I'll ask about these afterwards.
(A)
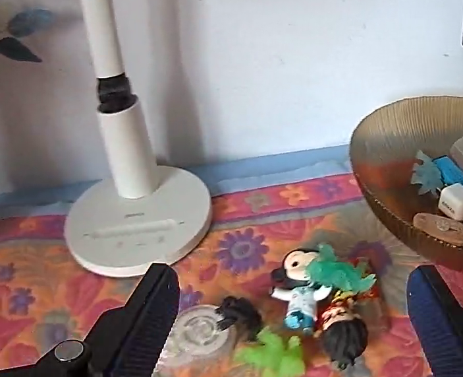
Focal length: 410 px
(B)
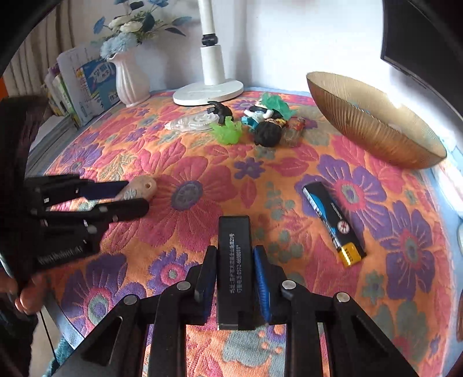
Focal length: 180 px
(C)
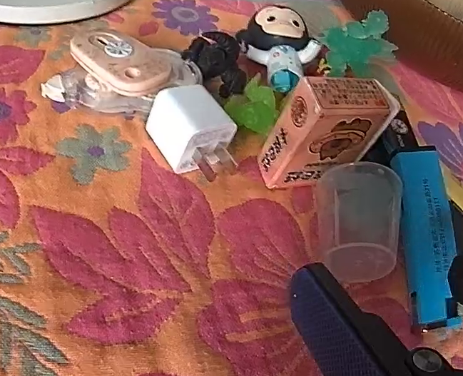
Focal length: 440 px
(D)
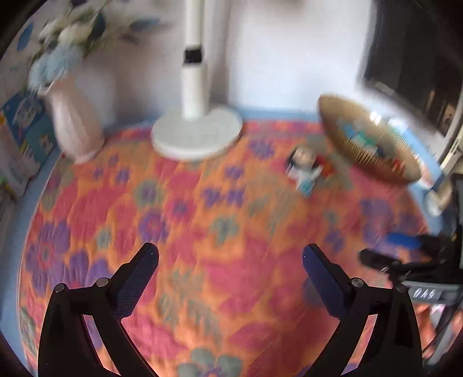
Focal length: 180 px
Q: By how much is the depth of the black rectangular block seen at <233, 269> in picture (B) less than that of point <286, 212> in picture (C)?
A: 9.0 centimeters
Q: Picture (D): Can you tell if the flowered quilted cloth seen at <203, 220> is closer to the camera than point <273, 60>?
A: yes
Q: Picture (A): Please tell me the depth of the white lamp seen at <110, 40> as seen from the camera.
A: 33.7 centimeters
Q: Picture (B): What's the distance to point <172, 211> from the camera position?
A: 15.4 centimeters
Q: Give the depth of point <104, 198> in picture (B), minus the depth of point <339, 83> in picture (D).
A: -18.8 centimeters
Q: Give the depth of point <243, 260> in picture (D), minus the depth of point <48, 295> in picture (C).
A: 2.6 centimeters
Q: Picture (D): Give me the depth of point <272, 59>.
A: 29.4 centimeters
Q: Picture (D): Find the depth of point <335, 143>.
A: 25.0 centimeters
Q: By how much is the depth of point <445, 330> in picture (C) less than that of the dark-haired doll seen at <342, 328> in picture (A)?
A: 7.9 centimeters
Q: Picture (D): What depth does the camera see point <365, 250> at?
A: 13.9 centimeters
